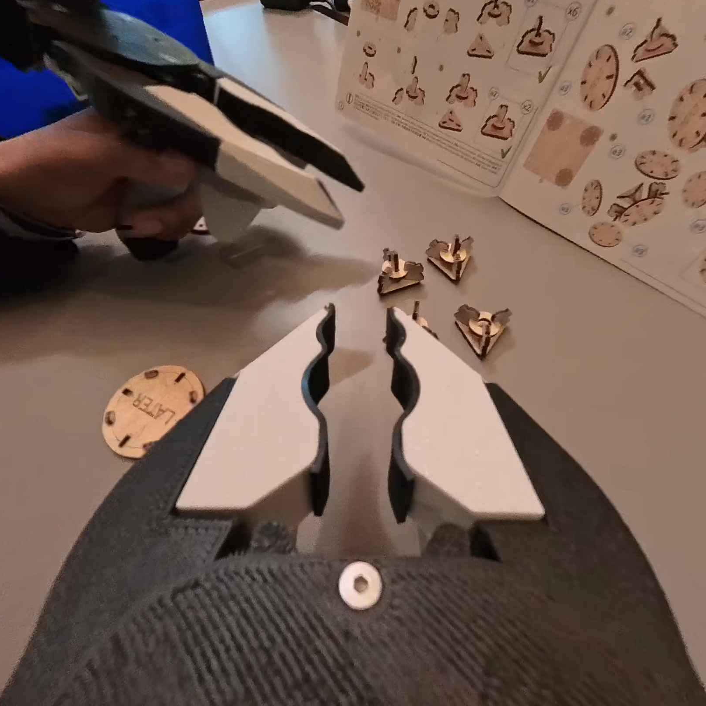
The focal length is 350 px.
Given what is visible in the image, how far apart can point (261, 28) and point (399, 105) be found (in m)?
0.377

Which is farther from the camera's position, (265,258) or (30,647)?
(265,258)

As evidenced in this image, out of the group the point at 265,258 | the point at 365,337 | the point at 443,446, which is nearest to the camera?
the point at 443,446

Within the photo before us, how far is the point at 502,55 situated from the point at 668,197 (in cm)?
14.0

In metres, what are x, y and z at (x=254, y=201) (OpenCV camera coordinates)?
(-0.051, -0.078, 0.182)

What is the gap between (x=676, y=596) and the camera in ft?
0.460

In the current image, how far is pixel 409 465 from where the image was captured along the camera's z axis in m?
0.072

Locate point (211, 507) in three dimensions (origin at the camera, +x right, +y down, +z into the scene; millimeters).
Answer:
(-25, 28, 65)

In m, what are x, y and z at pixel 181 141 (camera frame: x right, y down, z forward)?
(-0.075, -0.093, 0.155)

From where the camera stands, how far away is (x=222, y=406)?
0.087m

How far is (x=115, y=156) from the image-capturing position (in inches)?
6.99

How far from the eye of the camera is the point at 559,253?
23.8cm

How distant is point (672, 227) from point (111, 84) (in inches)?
11.61

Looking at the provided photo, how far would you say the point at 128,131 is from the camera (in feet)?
0.564

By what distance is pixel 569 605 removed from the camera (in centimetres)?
4.8

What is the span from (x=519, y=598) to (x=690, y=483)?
175 millimetres

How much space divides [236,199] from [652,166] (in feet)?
0.780

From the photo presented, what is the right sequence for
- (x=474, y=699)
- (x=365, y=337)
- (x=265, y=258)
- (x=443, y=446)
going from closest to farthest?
(x=474, y=699) → (x=443, y=446) → (x=365, y=337) → (x=265, y=258)

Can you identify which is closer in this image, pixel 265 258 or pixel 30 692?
pixel 30 692

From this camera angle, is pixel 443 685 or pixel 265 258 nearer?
pixel 443 685

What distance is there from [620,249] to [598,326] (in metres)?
0.061

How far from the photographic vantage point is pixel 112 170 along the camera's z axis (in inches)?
7.30

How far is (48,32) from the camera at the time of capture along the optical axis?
14.8 cm
